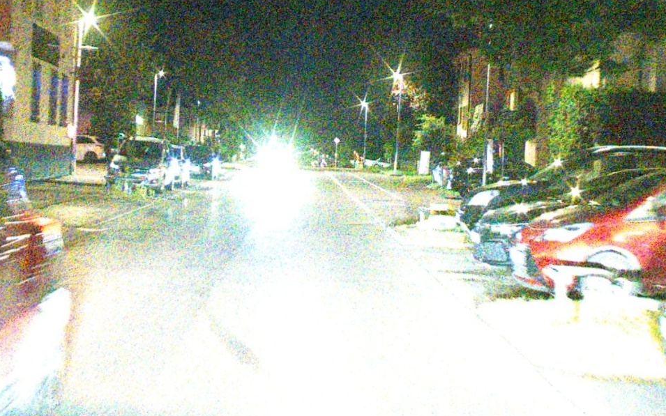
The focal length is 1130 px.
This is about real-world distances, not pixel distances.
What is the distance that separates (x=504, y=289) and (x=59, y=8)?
29904 millimetres

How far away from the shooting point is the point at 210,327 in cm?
979

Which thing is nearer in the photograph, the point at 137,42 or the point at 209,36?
the point at 137,42

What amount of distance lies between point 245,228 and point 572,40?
721cm

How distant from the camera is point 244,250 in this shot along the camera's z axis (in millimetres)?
17332

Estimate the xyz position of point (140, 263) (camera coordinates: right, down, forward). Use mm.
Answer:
(-2527, 691, 14844)

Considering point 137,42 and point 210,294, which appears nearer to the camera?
point 210,294

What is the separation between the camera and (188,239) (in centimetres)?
1893

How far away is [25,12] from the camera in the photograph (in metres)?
34.3

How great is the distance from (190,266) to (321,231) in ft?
23.3

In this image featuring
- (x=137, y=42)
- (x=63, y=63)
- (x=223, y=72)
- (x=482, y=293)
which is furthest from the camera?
(x=223, y=72)

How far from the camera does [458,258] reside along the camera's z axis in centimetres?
1697

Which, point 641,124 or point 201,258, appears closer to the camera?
point 201,258

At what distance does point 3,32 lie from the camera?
109 feet

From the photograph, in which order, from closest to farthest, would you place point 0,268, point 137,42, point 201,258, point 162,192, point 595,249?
point 0,268, point 595,249, point 201,258, point 137,42, point 162,192

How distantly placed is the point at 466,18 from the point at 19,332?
16.8m

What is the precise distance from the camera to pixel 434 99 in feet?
243

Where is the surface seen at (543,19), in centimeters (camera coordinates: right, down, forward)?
(370, -314, 1961)

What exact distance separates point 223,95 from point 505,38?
38.9m

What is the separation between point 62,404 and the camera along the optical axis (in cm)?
630

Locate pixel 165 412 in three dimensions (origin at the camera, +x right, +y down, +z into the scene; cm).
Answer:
(-99, 115, 674)

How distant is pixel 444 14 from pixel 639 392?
14441mm

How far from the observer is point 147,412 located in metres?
6.71
